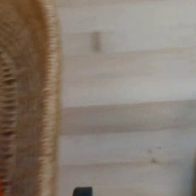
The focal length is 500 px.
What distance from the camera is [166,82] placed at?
40.2 cm

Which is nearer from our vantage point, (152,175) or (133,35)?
(152,175)

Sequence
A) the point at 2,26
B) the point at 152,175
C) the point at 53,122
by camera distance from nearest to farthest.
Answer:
the point at 53,122
the point at 152,175
the point at 2,26

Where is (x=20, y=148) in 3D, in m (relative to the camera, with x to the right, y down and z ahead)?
(-0.056, 0.036, 0.363)

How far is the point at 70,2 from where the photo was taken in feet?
1.48

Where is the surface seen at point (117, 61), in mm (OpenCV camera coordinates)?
(16, -30, 417)

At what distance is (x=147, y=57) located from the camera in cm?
41.5

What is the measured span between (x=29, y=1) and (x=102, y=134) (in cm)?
11.4

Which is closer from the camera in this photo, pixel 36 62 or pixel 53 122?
pixel 53 122

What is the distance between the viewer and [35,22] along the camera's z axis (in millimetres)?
370

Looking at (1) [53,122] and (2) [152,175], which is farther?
(2) [152,175]

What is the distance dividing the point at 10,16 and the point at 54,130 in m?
0.13

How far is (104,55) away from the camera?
0.42 meters

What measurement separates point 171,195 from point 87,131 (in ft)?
0.27

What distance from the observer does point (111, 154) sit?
380 millimetres

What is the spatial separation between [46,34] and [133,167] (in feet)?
0.38

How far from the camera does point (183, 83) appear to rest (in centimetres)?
40.0

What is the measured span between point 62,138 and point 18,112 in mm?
39

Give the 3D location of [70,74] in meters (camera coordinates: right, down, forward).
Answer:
(-0.023, -0.019, 0.416)

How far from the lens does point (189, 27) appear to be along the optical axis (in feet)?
1.39

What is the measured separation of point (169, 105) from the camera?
39.2cm

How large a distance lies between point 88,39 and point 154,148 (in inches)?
4.50

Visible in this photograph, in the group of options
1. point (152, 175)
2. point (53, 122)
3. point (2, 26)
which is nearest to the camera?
point (53, 122)
